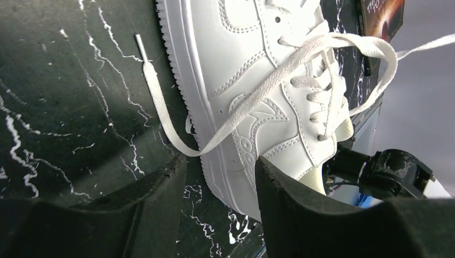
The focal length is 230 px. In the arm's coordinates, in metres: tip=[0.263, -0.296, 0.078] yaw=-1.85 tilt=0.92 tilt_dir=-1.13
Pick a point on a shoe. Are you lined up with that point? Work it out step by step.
Shoe: at (261, 83)
Spot straight below the gripper: (168, 135)
Error right in the image ≈ 0.032 m
Error up in the image ≈ 0.045 m
Image right, in the arm's axes = (cos(yaw), sin(yaw)) = (cos(-1.85), sin(-1.85)) = (-0.276, -0.961)
Image up, in the arm's axes = (-sin(yaw), cos(yaw)) = (0.961, -0.276)
Move = error right · image right + error up · image up = 0.032 · (-0.276, -0.961) + 0.045 · (0.961, -0.276) = (0.034, -0.043) m
Target = tip + move = (0.263, -0.296) + (0.034, -0.043) = (0.297, -0.339) m
Length of the move = √(0.034² + (-0.043)²) = 0.055 m
Lined up (within 0.02 m)? 0.055 ≥ 0.02, so no
